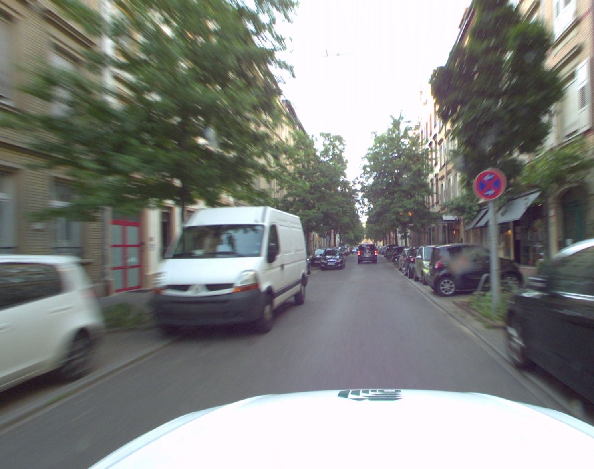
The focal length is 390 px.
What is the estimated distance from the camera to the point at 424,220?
26436 millimetres

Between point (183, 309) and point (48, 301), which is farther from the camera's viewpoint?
point (183, 309)

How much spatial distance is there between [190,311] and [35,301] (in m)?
2.33

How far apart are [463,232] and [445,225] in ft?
17.4

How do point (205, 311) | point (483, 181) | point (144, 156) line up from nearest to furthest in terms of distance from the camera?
point (205, 311) → point (483, 181) → point (144, 156)

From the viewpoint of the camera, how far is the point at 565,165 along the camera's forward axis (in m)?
9.74

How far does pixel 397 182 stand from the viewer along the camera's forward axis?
2940 cm

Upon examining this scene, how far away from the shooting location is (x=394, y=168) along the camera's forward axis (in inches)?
1094

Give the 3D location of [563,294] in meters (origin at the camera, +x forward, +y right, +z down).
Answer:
(3.27, 2.53, 0.56)

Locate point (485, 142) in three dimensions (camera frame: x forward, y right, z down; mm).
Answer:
(7425, 3883, -1873)

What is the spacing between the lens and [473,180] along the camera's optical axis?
7183 millimetres

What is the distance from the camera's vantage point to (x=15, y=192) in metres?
10.7

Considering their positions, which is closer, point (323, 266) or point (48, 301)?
point (48, 301)

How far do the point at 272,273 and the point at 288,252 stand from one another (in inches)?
62.0

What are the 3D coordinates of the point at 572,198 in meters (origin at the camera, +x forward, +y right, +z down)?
(11.96, 9.53, -1.26)

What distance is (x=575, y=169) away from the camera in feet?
34.7

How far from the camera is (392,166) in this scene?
27895 millimetres

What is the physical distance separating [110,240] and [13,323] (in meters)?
10.1

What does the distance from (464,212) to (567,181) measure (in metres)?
11.6

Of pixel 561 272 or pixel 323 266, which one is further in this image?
pixel 323 266

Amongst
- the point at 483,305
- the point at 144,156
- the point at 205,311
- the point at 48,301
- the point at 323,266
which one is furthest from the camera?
the point at 323,266

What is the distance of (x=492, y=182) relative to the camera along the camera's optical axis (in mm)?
7092

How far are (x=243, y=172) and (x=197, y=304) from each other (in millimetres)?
5183
